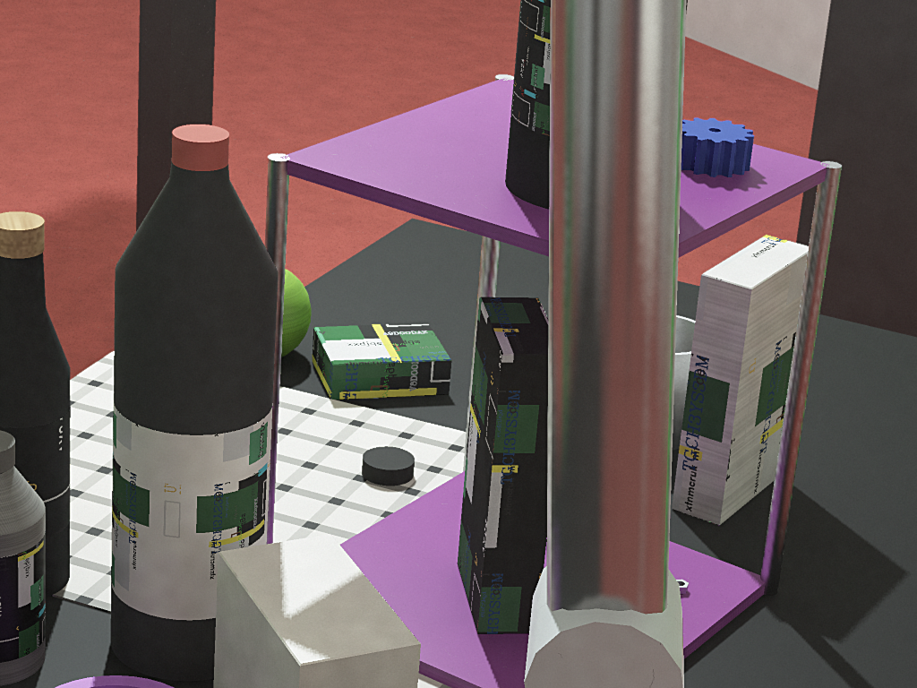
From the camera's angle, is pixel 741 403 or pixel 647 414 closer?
pixel 647 414

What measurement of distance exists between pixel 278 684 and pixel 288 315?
0.54 metres

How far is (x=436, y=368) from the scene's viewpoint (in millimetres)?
1618

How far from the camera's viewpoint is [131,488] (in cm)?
121.0

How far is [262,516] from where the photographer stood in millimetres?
1239

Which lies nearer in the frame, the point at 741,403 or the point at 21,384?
the point at 21,384

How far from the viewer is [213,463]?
3.919ft

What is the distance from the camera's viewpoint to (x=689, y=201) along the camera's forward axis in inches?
47.32

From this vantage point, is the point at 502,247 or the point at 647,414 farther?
the point at 502,247

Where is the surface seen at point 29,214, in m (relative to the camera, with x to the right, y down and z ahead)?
(-0.245, -0.074, 1.258)

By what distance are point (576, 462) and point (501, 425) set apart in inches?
12.56

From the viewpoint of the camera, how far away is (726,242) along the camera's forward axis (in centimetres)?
401.1

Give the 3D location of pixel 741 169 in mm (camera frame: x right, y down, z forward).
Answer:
(160, -99, 1248)

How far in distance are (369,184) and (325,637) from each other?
24.7 centimetres

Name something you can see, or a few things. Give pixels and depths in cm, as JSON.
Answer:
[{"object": "gear", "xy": [715, 147], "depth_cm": 123.5}, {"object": "cap", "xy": [388, 466], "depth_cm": 148.5}]

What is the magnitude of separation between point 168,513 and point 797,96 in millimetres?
3865

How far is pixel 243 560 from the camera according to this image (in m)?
1.18

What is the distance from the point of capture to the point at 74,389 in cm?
158.8
